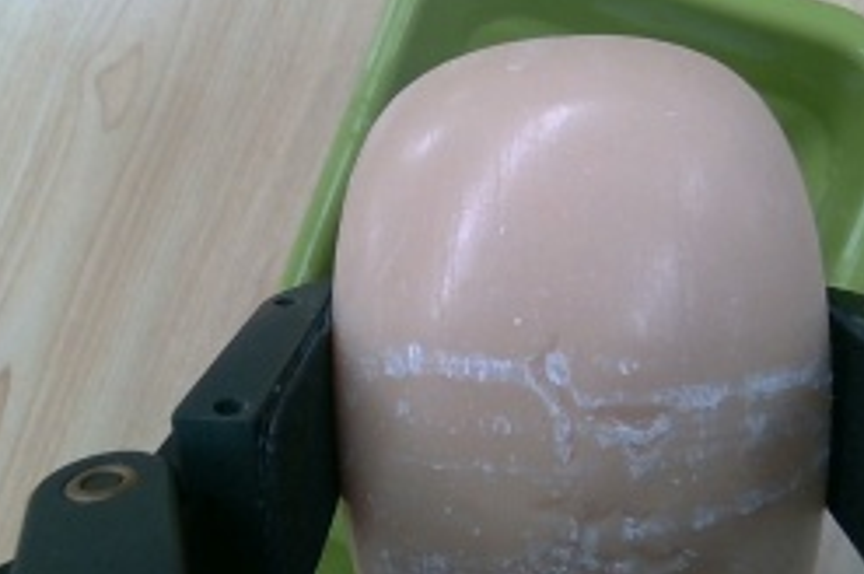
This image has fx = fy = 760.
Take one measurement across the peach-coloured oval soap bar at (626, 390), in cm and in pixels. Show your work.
Actual span ≈ 4.9 cm
Edges: (341, 390), (827, 390)
Span in pixels = 827 - 341 = 486 px
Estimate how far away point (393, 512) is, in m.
0.074
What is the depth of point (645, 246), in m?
0.068
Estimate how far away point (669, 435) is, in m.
0.068
